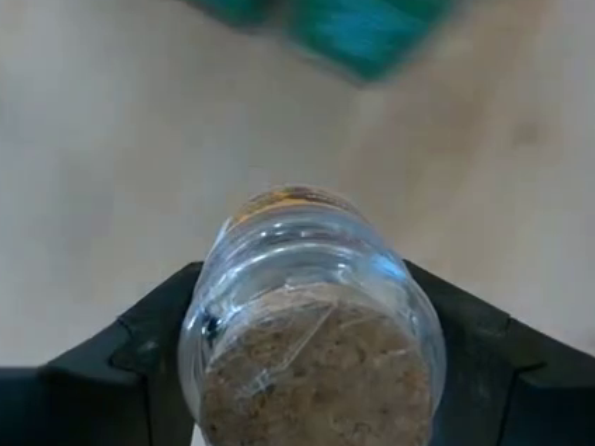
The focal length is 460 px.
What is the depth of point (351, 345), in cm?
6.4
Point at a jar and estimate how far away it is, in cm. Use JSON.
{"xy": [312, 342], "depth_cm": 6.3}
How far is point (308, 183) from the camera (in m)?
0.223
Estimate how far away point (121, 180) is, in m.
0.176
